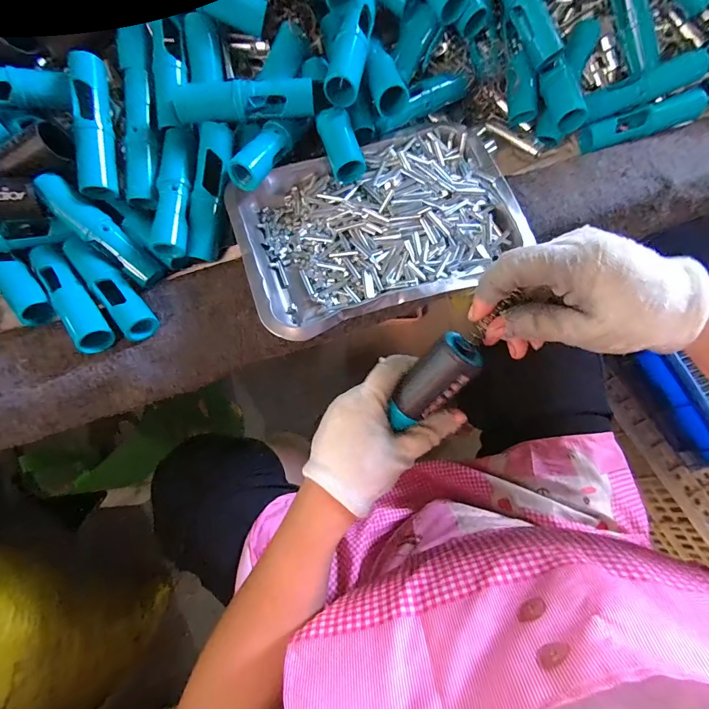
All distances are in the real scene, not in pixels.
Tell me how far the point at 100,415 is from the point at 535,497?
46.7cm

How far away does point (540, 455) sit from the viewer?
44.8 centimetres

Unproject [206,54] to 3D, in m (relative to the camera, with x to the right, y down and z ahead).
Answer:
(-0.139, -0.281, 0.356)

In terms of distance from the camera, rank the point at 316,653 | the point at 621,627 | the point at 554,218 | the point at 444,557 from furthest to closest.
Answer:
the point at 554,218, the point at 444,557, the point at 316,653, the point at 621,627

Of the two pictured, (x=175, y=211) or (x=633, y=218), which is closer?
(x=175, y=211)

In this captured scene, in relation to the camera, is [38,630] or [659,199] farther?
[38,630]

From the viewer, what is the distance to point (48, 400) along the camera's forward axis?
0.339 m

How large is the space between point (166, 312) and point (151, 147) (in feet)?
0.506

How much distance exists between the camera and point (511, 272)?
0.208 m

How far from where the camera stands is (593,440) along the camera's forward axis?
0.440m

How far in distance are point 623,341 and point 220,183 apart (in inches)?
13.45

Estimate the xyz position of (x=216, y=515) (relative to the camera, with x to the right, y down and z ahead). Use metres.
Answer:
(-0.169, 0.197, 0.466)

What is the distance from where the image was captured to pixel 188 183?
351 mm

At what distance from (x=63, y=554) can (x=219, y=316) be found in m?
0.563

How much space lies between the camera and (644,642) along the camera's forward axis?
0.572 ft

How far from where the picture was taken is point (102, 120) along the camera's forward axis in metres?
0.341

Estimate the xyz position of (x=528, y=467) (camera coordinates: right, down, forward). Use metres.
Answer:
(0.208, 0.135, 0.452)

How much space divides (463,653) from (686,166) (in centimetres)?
49.5

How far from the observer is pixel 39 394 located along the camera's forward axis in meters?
0.338

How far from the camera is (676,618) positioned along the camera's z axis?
0.635 feet

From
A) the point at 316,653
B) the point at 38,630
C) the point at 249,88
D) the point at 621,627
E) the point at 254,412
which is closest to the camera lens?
the point at 621,627

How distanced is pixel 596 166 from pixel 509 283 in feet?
0.996

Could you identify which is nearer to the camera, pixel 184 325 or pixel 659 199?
pixel 184 325
